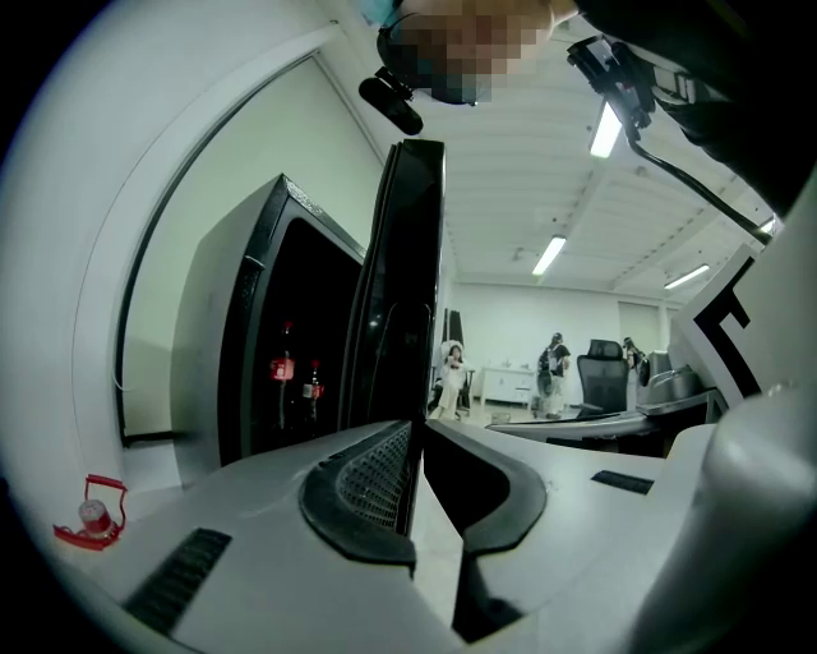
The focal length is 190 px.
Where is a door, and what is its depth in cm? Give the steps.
Pixel: (401, 295)
Edge pixels: (362, 281), (435, 288)
Size in the image = sqrt((435 - 362)^2 + (288 - 281)^2) = 73 px
Real size: about 4.3 cm
Depth = focal length * real size / size in the image = 190 * 4.3 / 73 = 11.2 cm
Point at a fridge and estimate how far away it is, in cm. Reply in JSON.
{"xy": [254, 344], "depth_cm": 16.5}
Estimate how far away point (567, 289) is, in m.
3.726
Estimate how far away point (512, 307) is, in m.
4.018
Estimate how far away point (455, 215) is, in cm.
277.6
